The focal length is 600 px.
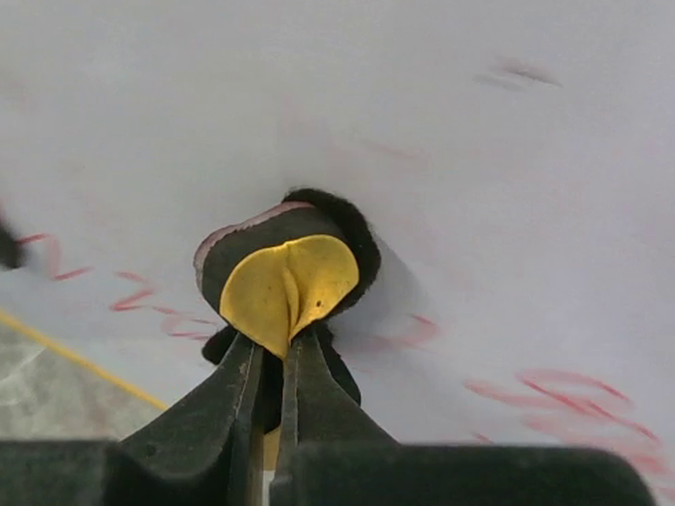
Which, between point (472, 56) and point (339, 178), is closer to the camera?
point (472, 56)

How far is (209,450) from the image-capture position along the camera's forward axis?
7.2cm

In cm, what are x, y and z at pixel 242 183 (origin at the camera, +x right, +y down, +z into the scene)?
(-2.4, -1.7, 14.7)

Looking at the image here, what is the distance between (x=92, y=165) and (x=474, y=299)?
10.7 cm

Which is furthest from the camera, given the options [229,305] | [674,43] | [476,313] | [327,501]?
[476,313]

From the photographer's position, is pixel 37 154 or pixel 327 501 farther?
pixel 37 154

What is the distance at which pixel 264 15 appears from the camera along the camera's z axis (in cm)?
11.2

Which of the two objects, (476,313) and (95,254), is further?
(95,254)

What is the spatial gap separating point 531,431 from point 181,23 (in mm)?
143

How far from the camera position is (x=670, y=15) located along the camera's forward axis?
3.51 inches

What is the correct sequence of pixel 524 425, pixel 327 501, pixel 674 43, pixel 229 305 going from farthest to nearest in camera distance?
pixel 524 425, pixel 229 305, pixel 674 43, pixel 327 501

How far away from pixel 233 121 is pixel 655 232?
8.9cm

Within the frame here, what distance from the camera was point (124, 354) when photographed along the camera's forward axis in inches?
9.61

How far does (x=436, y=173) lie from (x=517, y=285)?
35mm

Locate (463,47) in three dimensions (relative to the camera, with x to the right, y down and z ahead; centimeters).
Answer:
(2.1, -3.5, 10.3)

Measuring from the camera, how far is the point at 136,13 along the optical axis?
12.0cm

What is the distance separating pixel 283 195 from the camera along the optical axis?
0.476 feet

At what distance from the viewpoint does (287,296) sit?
12.8 centimetres

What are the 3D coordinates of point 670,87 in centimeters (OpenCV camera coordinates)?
(5.2, -2.6, 9.6)

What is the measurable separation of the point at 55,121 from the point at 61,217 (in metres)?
0.04

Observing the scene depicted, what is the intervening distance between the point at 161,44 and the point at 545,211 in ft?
0.28

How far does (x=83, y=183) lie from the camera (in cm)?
16.7

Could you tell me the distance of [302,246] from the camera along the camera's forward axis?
125 millimetres
